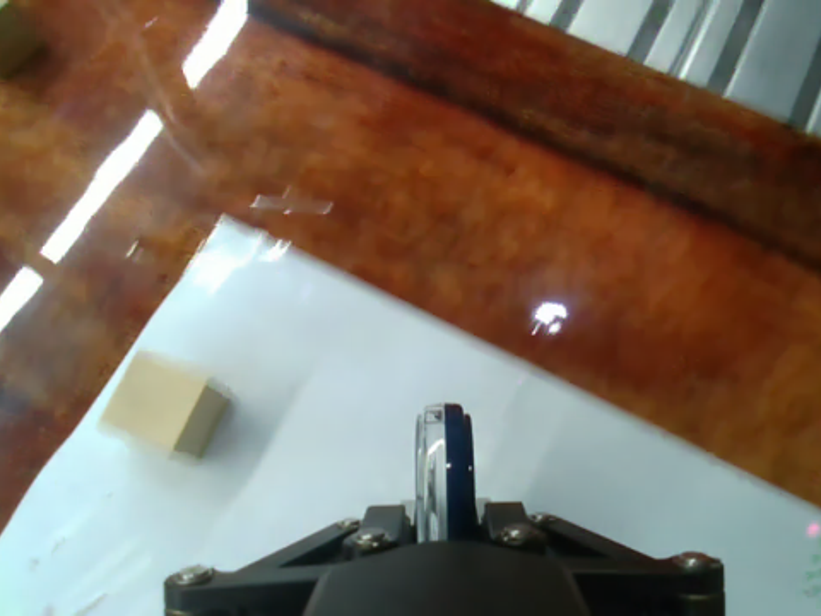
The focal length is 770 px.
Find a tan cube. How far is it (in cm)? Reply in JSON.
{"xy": [166, 408], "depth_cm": 28.0}
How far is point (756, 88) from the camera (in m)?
0.366
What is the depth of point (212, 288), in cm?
32.8
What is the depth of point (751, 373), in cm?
31.6
